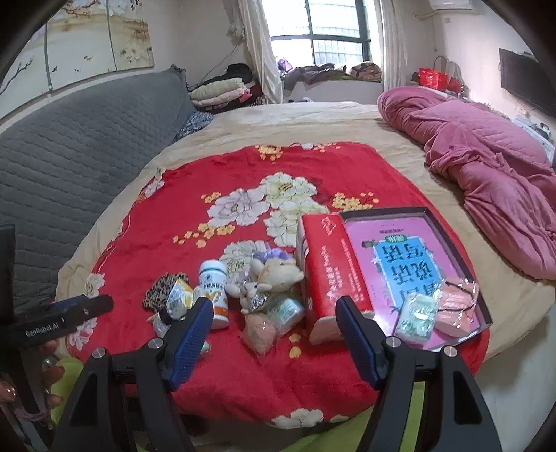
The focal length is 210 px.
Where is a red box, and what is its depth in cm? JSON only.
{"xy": [327, 259], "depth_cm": 27.0}
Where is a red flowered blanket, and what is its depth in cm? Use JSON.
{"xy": [221, 208], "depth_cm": 53.3}
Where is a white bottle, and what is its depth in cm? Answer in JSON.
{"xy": [213, 273], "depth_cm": 33.2}
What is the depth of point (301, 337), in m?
0.276
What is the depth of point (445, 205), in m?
0.445
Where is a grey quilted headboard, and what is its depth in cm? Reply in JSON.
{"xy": [113, 143], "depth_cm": 70.8}
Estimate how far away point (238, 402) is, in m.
0.216
